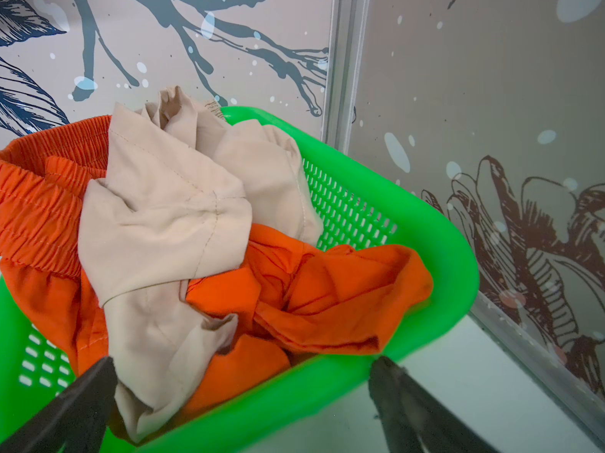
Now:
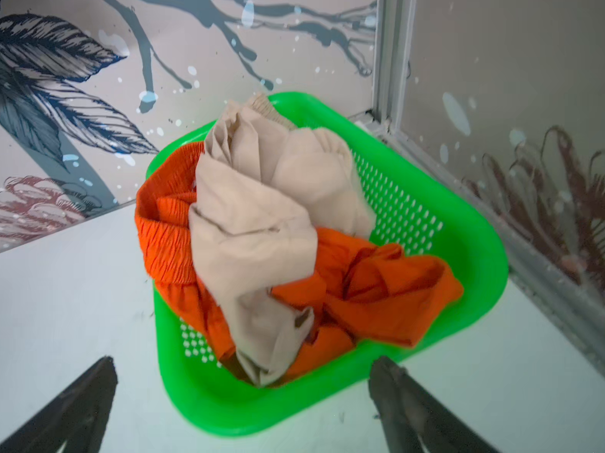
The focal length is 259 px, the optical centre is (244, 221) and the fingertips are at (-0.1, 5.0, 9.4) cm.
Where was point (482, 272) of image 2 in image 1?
[449, 271]
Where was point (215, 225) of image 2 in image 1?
[121, 198]
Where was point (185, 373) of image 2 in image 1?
out of view
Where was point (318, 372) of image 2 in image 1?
[234, 405]
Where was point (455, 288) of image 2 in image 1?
[425, 278]
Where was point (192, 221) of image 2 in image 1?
[90, 191]
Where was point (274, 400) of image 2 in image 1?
[153, 451]
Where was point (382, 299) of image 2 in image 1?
[331, 307]
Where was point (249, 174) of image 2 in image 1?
[176, 137]
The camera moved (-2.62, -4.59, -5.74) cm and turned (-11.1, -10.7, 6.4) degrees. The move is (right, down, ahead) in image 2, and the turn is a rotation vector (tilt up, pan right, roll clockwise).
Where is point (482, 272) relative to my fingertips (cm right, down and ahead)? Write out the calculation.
Same point in image 1: (449, 271)
Lens distortion: small
Without the rotation = (449, 271) rotated by (11.1, 10.7, -6.4) degrees = (542, 195)
Parallax in y = 195 − 272 = -77 px
Pixels from centre = 195 − 221 = -26 px
Depth = (focal length × move down − pixels from centre × move ahead) ÷ parallax = (259 × (-4.59) − (-26) × (-5.74)) ÷ (-77) = (-1188.81 − 149.24) ÷ (-77) = -1338.05 ÷ (-77) = 17.4 cm
Right of the camera ≈ 16.1 cm
Down from the camera ≈ 3.3 cm
Offset = (right, down, depth) − fingertips = (16.1, 3.3, 17.4) − (-0.1, 5.0, 9.4) = (16.2, -1.7, 8.0) cm
Between the fingers? no
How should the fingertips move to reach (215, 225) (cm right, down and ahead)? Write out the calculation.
Same point in image 1: (121, 198)
Lens distortion: small
Without the rotation = (121, 198) rotated by (11.1, 10.7, -6.4) degrees = (169, 160)
Parallax in y = 160 − 225 = -65 px
Pixels from centre = 160 − 221 = -61 px
Depth = (focal length × move down − pixels from centre × move ahead) ÷ parallax = (259 × (-4.59) − (-61) × (-5.74)) ÷ (-65) = (-1188.81 − 350.14) ÷ (-65) = -1538.95 ÷ (-65) = 23.7 cm
Right of the camera = (x − centre x) × depth ÷ focal length = (215 − 244) × 23.7 ÷ 259 = -2.7 cm
Down from the camera = (y − centre y) × depth ÷ focal length = (225 − 221) × 23.7 ÷ 259 = 0.4 cm
Offset = (right, down, depth) − fingertips = (-2.7, 0.4, 23.7) − (-0.1, 5.0, 9.4) = (-2.6, -4.6, 14.3) cm
Between the fingers? no
